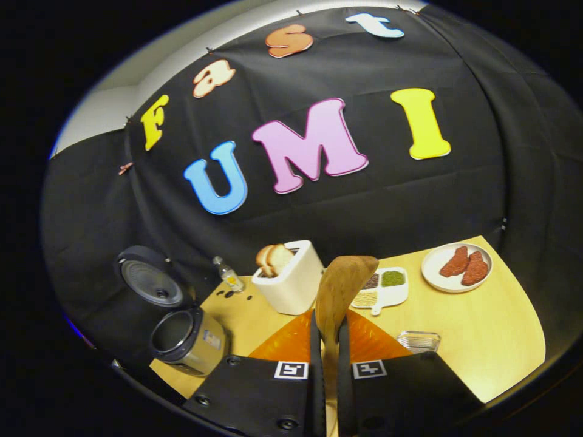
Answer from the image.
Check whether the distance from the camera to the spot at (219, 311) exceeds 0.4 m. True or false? true
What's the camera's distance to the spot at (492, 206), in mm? 439 mm
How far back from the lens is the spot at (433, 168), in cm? 49.4 cm
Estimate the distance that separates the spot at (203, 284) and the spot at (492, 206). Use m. 1.546 m
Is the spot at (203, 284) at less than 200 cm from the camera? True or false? true
